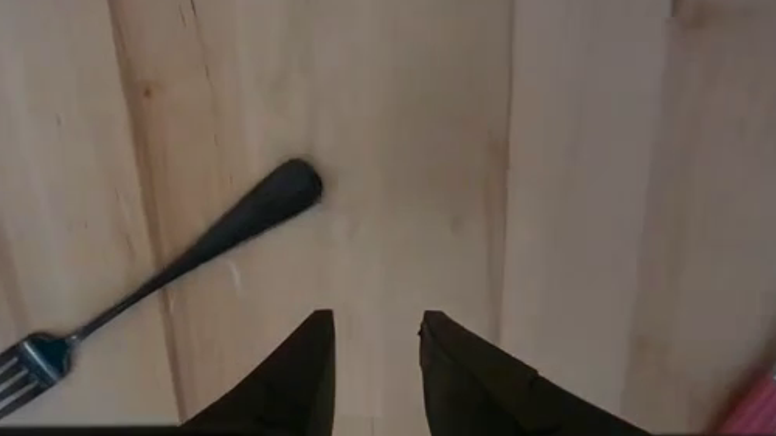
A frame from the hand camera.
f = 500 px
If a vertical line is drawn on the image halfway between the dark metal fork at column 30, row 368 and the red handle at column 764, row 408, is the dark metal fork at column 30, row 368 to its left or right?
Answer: Left
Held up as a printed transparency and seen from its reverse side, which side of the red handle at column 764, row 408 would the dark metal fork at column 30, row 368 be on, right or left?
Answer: Right
